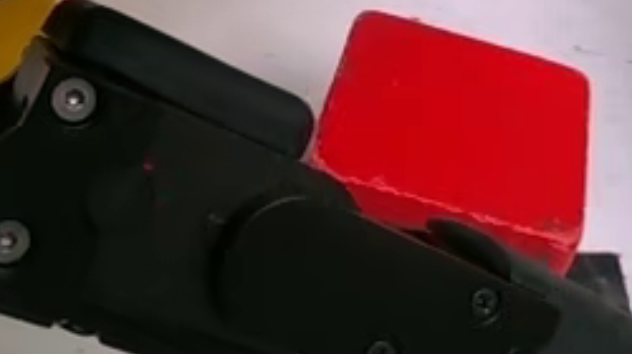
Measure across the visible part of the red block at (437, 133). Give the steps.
Actual size ~ 4.4 cm
Edge pixels: (326, 101), (584, 175)
Size in the image = sqrt((584 - 326)**2 + (175 - 101)**2) = 268 px
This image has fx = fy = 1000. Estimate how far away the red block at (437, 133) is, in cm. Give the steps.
Depth = focal length * actual size / size in the image = 1000 * 4.4 / 268 = 16.4 cm
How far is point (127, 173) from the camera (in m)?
0.09
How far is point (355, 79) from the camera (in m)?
0.17
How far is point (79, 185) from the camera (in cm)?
8.5
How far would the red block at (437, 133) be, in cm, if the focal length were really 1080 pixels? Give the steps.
Depth = focal length * actual size / size in the image = 1080 * 4.4 / 268 = 17.7 cm
